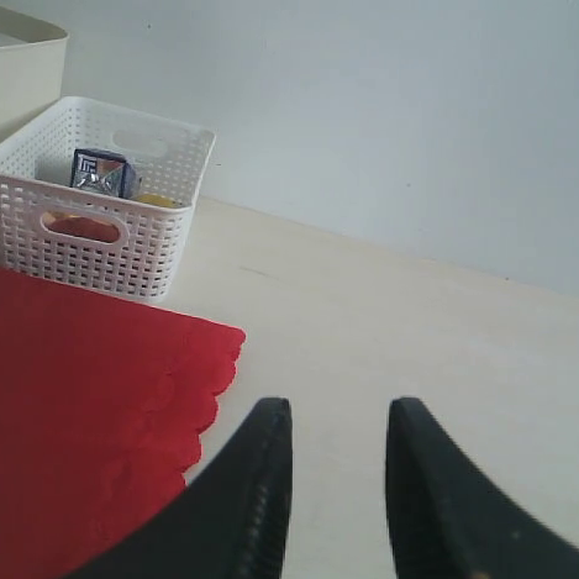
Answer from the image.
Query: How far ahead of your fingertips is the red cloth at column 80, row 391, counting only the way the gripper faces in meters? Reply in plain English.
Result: 0.227 meters more.
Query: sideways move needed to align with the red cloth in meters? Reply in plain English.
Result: Roughly 0.156 meters to the left.
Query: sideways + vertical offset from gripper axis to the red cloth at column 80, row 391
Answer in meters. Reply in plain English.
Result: It's 0.156 meters to the left and 0.126 meters down in the gripper's frame.
